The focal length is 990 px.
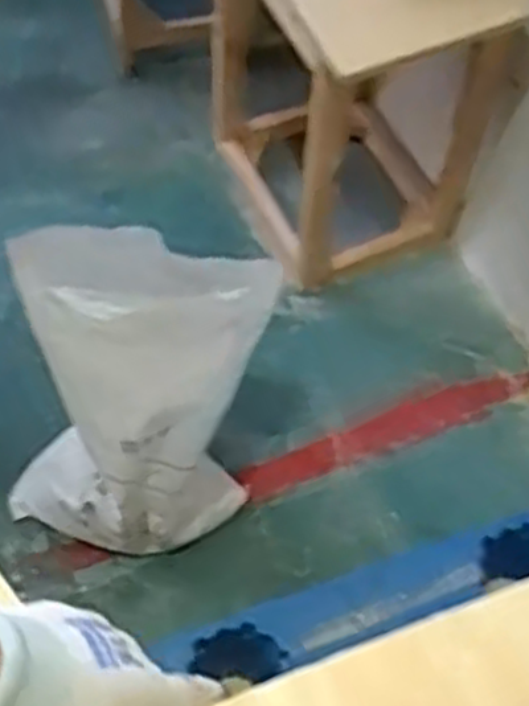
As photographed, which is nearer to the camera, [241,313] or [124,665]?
[124,665]

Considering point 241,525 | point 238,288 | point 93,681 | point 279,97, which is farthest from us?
point 279,97

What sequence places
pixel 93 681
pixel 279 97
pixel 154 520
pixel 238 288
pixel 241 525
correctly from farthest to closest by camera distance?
pixel 279 97, pixel 241 525, pixel 154 520, pixel 238 288, pixel 93 681

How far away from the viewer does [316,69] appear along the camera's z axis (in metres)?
1.334

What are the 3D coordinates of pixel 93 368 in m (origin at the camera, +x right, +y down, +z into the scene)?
(-0.199, 0.018, 1.147)

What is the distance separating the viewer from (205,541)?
1.432 meters

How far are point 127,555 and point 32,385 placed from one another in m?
0.337

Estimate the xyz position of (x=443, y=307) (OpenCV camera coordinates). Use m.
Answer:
(0.295, -0.073, 1.668)

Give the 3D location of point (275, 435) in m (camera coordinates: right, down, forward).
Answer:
(0.017, 0.129, 1.532)

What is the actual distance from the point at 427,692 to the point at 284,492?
0.974m

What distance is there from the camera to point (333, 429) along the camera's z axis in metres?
1.552

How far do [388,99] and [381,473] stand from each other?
0.681 metres

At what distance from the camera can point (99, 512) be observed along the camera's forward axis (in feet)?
4.274

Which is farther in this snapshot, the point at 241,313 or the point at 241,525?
the point at 241,525

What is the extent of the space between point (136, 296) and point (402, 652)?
0.687 m

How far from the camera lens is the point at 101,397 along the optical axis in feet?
3.802

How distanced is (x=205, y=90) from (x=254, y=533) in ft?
2.674

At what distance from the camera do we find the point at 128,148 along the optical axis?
1824mm

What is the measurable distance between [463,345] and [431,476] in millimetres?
241

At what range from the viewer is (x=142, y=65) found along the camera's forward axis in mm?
1913

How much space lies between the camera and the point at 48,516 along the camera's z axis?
1.364 meters

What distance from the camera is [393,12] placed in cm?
134.7

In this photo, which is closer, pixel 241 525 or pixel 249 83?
pixel 241 525
